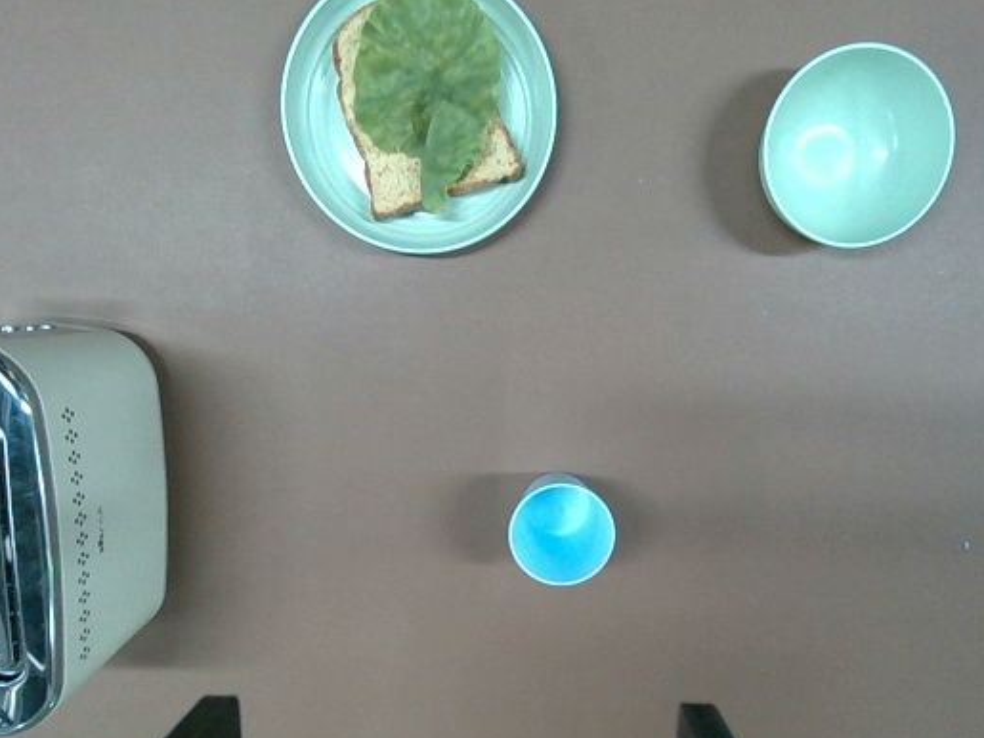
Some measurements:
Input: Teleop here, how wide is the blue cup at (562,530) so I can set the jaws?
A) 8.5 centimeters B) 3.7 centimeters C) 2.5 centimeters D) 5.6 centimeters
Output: A
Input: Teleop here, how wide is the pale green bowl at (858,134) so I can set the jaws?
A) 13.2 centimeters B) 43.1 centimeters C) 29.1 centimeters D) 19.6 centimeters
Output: A
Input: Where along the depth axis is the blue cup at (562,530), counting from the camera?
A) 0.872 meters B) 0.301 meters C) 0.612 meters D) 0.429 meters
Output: C
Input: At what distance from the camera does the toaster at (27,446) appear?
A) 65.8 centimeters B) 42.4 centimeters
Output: B
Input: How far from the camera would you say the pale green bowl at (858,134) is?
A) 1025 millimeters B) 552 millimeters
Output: B
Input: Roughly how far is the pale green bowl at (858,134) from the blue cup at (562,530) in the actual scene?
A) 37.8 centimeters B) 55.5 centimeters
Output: A
